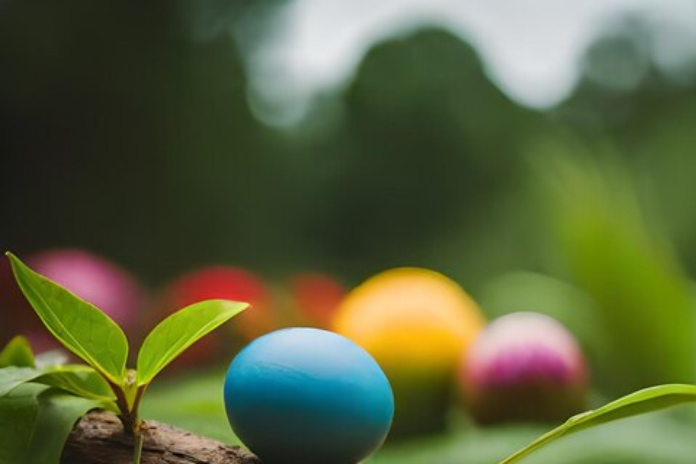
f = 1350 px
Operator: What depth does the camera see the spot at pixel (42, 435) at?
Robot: About 33.0 cm.
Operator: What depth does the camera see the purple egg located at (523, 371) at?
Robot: About 53.8 cm.
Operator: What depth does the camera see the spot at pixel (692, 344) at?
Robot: About 59.9 cm.
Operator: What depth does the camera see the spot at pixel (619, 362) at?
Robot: About 61.3 cm.
